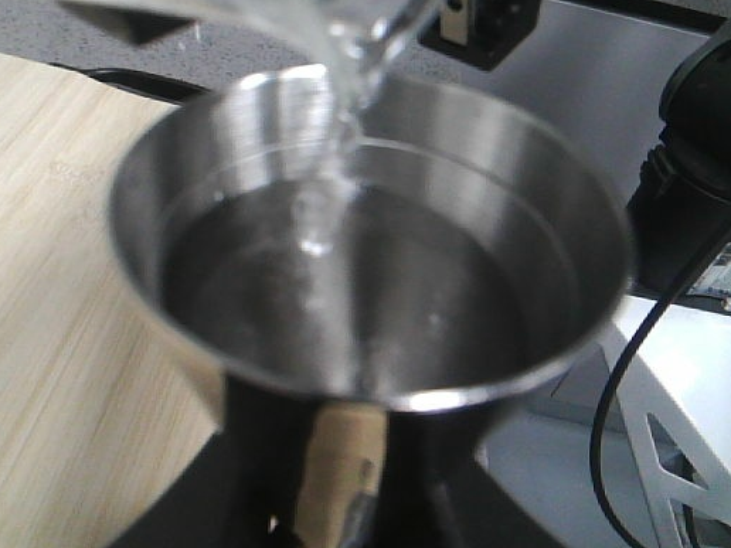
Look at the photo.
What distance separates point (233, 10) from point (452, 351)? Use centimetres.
Around 6.9 centimetres.
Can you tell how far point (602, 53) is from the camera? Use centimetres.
I'd estimate 82.6 centimetres.
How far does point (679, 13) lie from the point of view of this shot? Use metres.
Approximately 0.796 metres.
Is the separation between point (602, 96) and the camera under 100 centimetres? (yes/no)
Yes
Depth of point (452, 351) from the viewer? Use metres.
It's roughly 0.119 metres from the lens.
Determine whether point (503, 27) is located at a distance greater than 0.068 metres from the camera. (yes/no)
Yes
